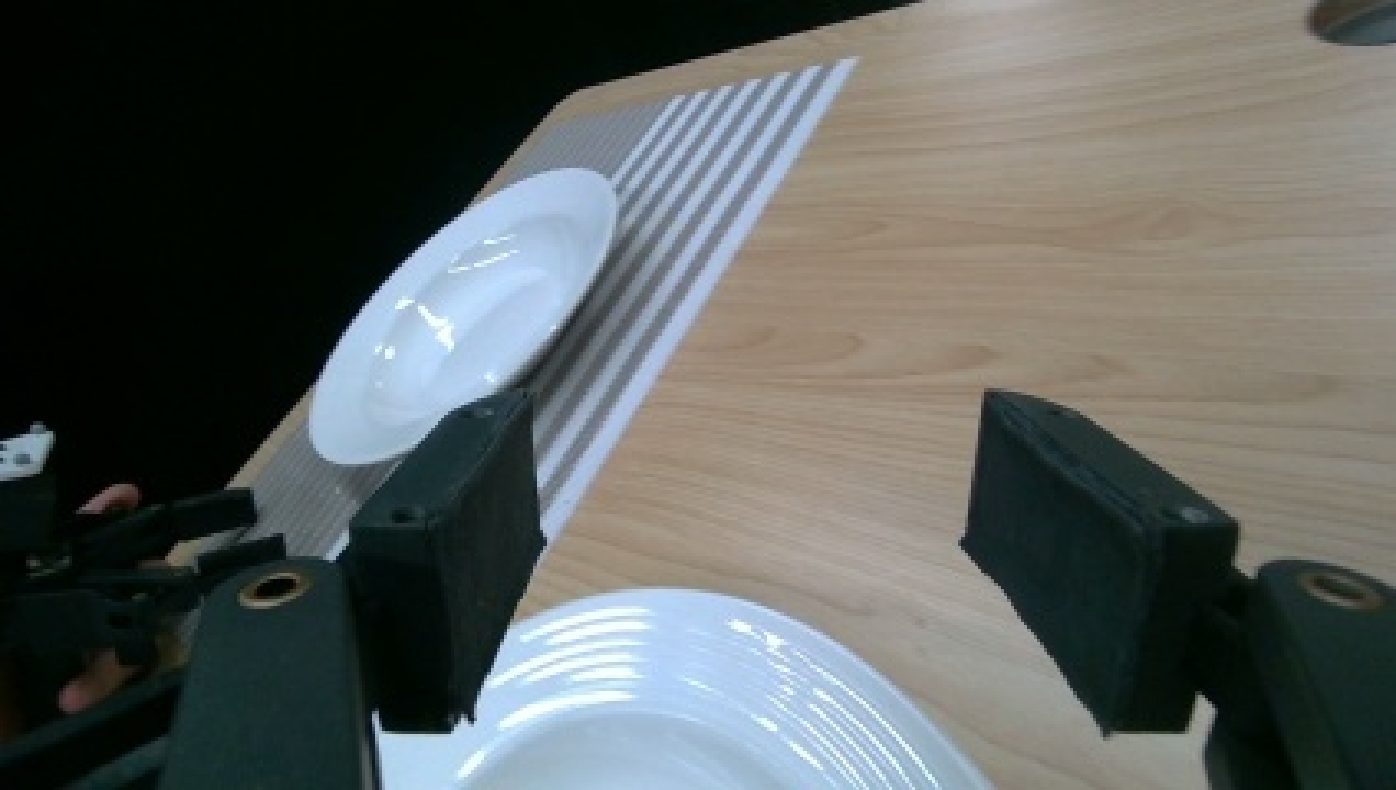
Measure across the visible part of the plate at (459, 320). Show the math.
True size ≈ 20.5 cm
Edge pixels: (325, 456), (602, 179)
Apparent size = √((602 − 325)² + (456 − 179)²) = 392 px
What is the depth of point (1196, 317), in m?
0.20
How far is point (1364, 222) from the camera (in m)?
0.19
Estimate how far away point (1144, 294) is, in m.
0.22
